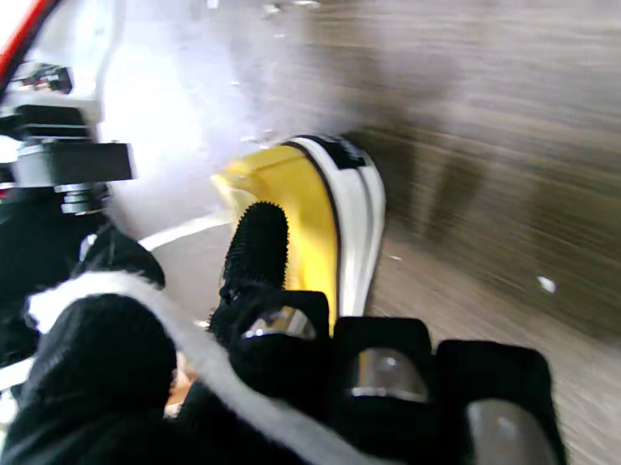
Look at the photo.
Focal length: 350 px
At what distance from the camera does the point at (426, 28) appear? A rough figure will do.
=> 0.13 m
Give me the depth of the point at (374, 234). A rough figure will do.
=> 0.17 m
what depth is the point at (601, 53) at
A rough figure will do.
=> 0.10 m
Compute the depth of the point at (499, 152) in camera coordinates. A rough figure will do.
=> 0.13 m
Depth check: is the point at (561, 255) in front of the point at (363, 38) from the camera's point of view? Return a boolean.
=> True
Work out how far the point at (601, 219) is from the camera's viewpoint. A rough figure will do.
=> 0.11 m
Give an estimate of the distance between the point at (426, 28) and the point at (601, 53). A rough figure will do.
=> 0.06 m
